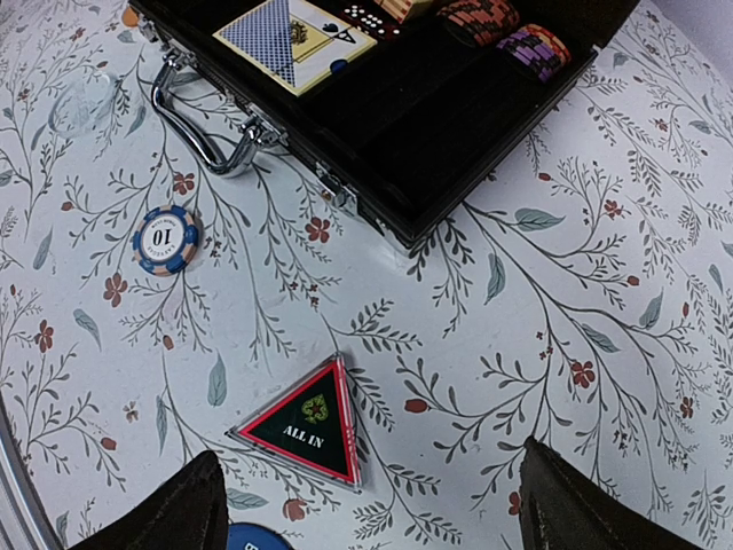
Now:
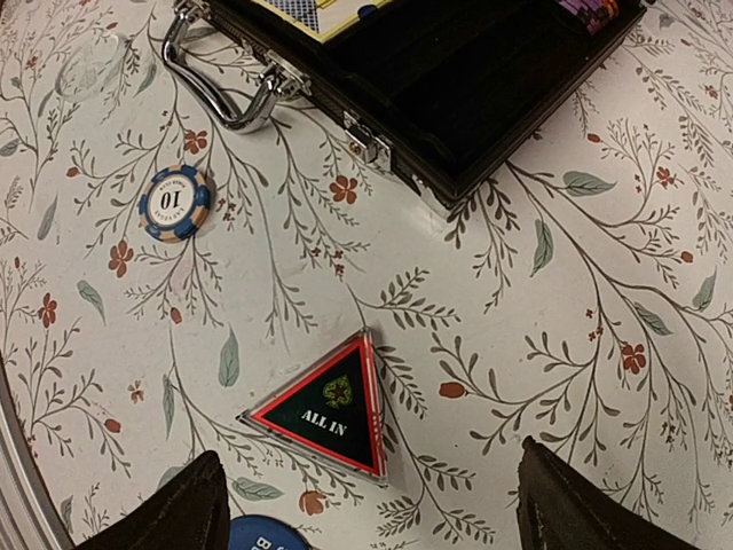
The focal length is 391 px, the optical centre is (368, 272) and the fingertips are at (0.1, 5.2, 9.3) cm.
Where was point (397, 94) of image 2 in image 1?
[365, 144]
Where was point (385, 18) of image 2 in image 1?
[355, 72]
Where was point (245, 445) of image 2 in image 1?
[233, 458]
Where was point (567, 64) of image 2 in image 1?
[519, 111]
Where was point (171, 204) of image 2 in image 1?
[163, 241]
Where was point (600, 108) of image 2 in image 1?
[552, 148]
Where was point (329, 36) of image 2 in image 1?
[304, 89]
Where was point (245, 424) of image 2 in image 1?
[233, 439]
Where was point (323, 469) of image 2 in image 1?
[303, 478]
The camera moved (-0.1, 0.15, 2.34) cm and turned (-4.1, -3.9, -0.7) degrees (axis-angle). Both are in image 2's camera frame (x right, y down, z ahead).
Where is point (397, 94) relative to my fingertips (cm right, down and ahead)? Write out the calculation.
Match in image 1: (365, 144)
Lens distortion: too large to triangulate
Depth by eye: about 16.2 cm
Right of the camera: about 1.3 cm
Down from the camera: about -7.9 cm
From the fingertips = (right, down, depth) - fingertips = (1.3, -7.9, 16.2) - (0.1, 5.2, 9.3) = (1.2, -13.1, 6.9) cm
Between the fingers? no
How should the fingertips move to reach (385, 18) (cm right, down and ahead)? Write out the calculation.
Match in image 1: (355, 72)
Lens distortion: too large to triangulate
Depth by eye: about 17.4 cm
Right of the camera: about 0.9 cm
Down from the camera: about -13.2 cm
From the fingertips = (right, down, depth) - fingertips = (0.9, -13.2, 17.4) - (0.1, 5.2, 9.3) = (0.8, -18.4, 8.1) cm
Between the fingers? no
